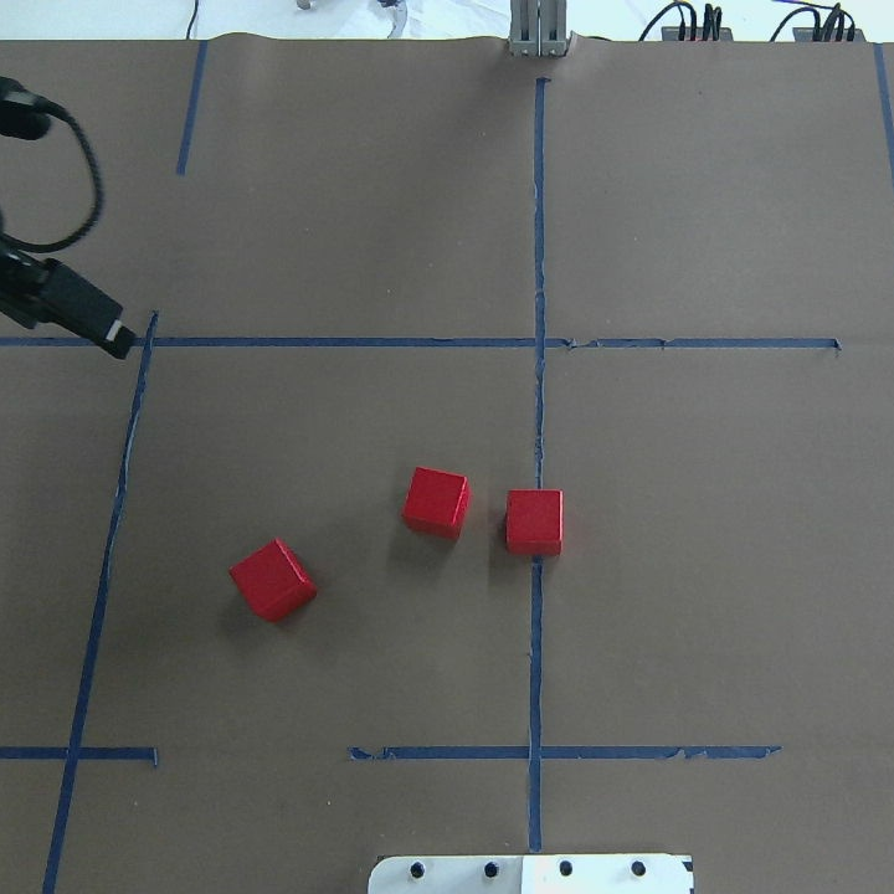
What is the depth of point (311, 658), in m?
0.786
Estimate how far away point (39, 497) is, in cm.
83.1
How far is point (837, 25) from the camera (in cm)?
112.5
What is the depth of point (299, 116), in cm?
99.5
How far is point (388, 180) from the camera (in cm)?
97.2
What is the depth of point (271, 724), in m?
0.762
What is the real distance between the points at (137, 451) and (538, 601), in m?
0.421
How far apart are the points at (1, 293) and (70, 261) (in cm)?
41.0
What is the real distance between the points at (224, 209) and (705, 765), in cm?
75.5
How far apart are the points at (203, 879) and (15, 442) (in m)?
0.457
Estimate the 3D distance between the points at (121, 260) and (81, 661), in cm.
42.3
